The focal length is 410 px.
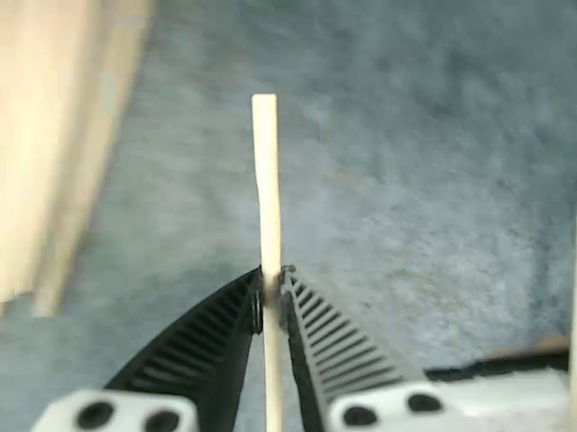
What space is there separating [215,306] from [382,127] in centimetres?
8.1

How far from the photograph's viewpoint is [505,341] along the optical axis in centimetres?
16.6

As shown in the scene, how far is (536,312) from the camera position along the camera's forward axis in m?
0.161

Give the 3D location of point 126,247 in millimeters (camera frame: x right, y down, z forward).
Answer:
(-65, 13, 166)

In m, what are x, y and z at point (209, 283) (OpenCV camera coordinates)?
(-0.032, 0.028, 0.168)

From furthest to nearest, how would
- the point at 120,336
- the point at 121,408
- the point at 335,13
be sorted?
the point at 120,336, the point at 335,13, the point at 121,408

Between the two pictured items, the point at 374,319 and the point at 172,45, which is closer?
the point at 172,45

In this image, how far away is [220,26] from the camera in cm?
13.1

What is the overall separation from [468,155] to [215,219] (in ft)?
0.309

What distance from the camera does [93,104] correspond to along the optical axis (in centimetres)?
14.4

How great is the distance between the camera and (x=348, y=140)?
0.464ft

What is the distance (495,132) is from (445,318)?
75 mm

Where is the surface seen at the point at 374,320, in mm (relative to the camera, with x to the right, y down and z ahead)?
(36, 44, 168)

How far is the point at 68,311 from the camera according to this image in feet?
0.593

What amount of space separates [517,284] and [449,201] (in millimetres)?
45

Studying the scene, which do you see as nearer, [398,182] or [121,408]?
[121,408]

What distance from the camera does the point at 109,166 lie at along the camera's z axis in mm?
153

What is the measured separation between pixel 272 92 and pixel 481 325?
0.123 m

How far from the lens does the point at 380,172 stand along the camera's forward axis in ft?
0.475

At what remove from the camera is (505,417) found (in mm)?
161

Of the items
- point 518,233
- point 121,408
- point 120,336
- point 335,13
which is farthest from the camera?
point 120,336

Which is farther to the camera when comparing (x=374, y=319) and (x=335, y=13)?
(x=374, y=319)
